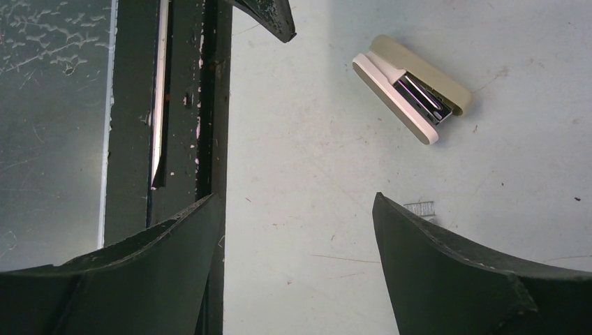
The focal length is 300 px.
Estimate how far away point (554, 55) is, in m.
0.258
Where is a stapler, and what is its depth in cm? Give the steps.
Position in the image: (424, 97)
Edge pixels: (372, 43), (446, 117)
Size in pixels = √((446 - 372)² + (117 - 43)²) = 105 px
Physical size ≈ 9.2 cm
Depth = focal length × physical size / size in pixels = 300 × 9.2 / 105 = 26.3 cm
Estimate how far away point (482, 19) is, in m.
0.274
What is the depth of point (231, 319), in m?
0.311
